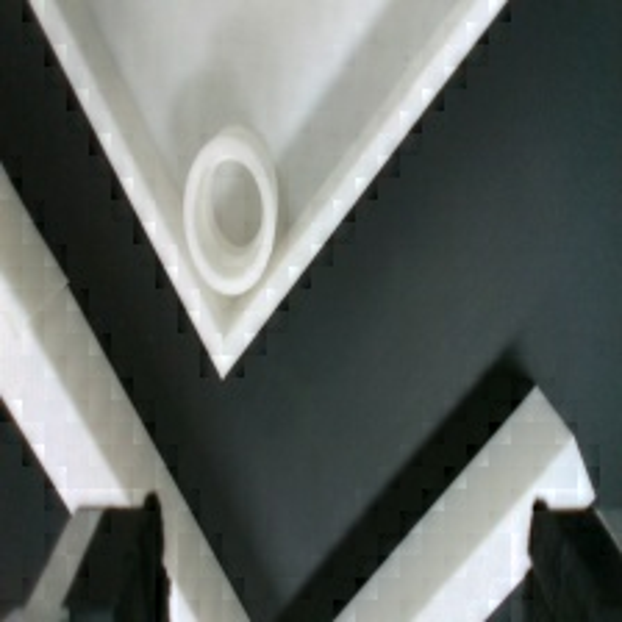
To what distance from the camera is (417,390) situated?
0.675 ft

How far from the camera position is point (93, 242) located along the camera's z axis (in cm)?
18.7

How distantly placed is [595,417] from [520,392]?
0.039m

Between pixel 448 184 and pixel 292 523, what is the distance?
4.53 inches

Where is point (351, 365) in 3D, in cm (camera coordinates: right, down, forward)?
(1.7, 1.5, 20.2)

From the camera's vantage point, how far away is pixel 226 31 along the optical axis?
175mm

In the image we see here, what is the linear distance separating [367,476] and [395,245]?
0.065 m

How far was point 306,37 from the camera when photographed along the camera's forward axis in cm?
17.7

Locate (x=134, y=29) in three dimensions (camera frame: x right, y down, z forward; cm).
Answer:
(-7.1, -6.1, 17.3)

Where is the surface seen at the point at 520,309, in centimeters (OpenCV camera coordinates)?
(9.4, 0.1, 20.2)

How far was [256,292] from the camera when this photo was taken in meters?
0.169

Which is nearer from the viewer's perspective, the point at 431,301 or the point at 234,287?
the point at 234,287

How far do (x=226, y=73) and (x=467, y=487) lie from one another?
0.150 m

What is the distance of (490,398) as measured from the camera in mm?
208

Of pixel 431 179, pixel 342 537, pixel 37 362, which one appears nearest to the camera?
pixel 37 362

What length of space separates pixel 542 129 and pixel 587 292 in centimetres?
5.0

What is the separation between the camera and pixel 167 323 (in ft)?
0.637

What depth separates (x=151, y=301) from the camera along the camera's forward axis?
19.2cm

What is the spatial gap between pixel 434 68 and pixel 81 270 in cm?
15.1

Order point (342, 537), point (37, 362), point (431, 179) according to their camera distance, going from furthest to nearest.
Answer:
point (342, 537)
point (431, 179)
point (37, 362)

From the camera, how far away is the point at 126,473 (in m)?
0.179

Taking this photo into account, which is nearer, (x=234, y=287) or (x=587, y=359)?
(x=234, y=287)
